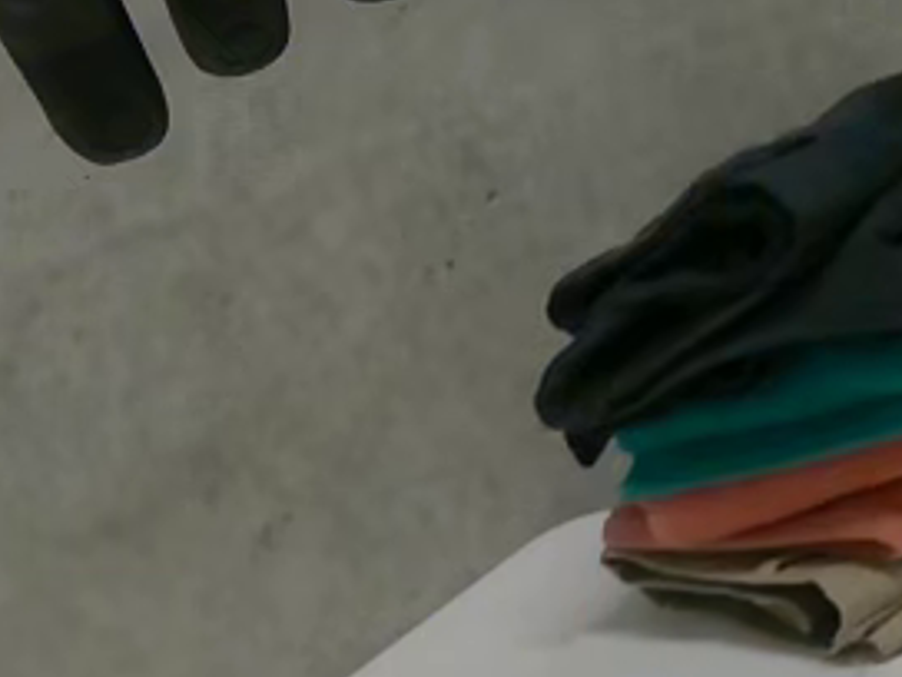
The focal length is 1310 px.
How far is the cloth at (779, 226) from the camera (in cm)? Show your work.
True size: about 8.5 cm
Edges: (742, 158), (838, 336)
Size in pixels = sqrt((838 - 742)^2 + (336 - 158)^2) = 202 px
Depth = focal length * true size / size in pixels = 1310 * 8.5 / 202 = 55.1 cm
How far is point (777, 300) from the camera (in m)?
0.558
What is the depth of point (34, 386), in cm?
70.7
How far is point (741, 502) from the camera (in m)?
0.611
